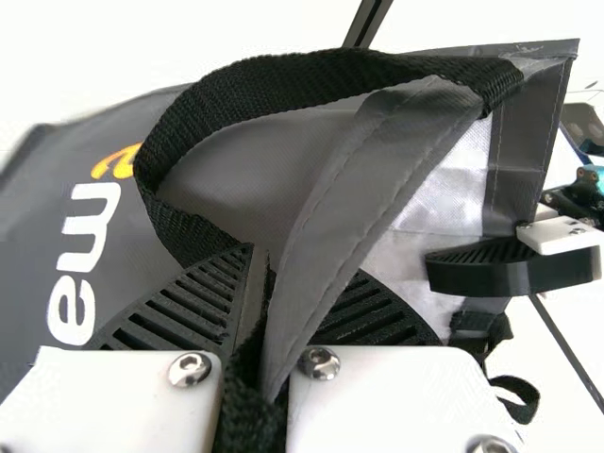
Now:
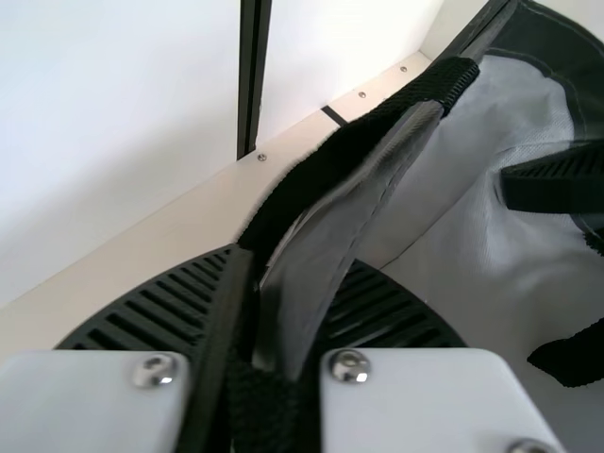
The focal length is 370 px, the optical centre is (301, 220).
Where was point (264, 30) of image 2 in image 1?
out of view
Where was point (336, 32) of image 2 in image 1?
[468, 18]
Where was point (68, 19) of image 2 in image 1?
out of view
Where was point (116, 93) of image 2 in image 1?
out of view
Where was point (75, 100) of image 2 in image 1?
out of view
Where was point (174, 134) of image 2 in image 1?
[263, 53]
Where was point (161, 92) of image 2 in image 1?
out of view
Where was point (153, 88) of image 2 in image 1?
out of view
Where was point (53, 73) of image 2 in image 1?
out of view
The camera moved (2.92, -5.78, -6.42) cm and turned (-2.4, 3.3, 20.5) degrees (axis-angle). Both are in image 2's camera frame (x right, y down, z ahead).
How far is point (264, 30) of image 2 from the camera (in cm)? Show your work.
Match in image 1: out of view, so can't triangulate
Estimated depth ~ 40.6 cm
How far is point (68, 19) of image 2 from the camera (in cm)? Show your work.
Match in image 1: out of view, so can't triangulate
Estimated depth ~ 25.7 cm
